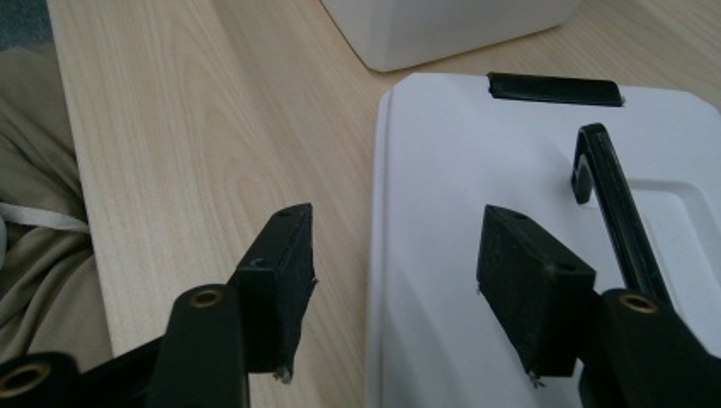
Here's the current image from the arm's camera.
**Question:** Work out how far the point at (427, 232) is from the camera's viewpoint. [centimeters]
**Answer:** Depth: 14.9 centimeters.

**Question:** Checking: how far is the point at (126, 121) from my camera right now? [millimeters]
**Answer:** It's roughly 199 millimeters from the lens.

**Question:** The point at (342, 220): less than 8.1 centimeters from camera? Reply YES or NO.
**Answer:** NO

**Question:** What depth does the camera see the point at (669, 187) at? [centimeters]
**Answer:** Roughly 16.8 centimeters from the viewpoint.

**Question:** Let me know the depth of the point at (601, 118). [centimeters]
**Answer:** Around 18.2 centimeters.

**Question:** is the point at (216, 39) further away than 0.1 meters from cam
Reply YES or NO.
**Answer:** YES

